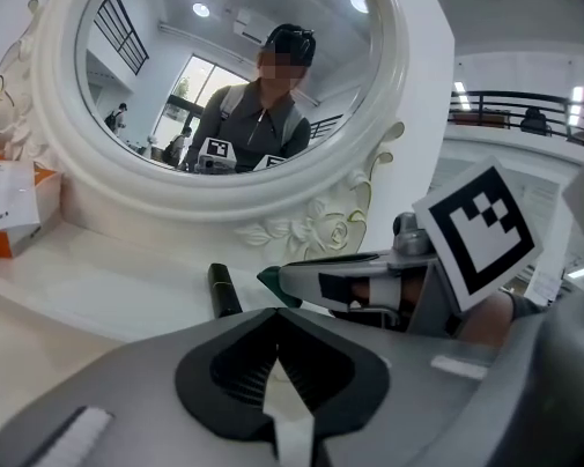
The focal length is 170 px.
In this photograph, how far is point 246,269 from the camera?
0.234 metres

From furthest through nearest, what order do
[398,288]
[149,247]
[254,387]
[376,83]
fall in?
1. [376,83]
2. [149,247]
3. [398,288]
4. [254,387]

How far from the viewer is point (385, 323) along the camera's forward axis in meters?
0.117

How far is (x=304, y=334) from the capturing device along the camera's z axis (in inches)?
3.18

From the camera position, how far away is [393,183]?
0.333 metres

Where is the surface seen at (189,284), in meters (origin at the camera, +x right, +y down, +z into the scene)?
(-0.104, 0.054, 0.158)

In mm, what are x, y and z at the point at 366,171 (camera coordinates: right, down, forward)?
(117, -96, 256)

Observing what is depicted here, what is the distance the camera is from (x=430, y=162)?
44.1 cm

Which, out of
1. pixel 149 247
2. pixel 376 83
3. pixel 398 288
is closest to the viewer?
pixel 398 288

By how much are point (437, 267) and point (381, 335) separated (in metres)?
0.045

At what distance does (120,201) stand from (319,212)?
0.239 metres

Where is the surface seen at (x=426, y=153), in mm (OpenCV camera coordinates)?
(381, -221, 403)

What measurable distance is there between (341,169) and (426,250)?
16.3 centimetres

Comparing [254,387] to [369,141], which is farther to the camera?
[369,141]

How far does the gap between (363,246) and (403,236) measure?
0.226 metres

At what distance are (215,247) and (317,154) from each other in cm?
17.4

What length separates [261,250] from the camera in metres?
0.233

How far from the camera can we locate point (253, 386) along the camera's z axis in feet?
0.255

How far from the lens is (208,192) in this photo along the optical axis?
0.162 meters

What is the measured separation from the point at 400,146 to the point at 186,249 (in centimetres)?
42.0

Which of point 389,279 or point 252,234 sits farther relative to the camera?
point 252,234

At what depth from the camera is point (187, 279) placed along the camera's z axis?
16.4 centimetres

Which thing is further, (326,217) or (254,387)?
(326,217)
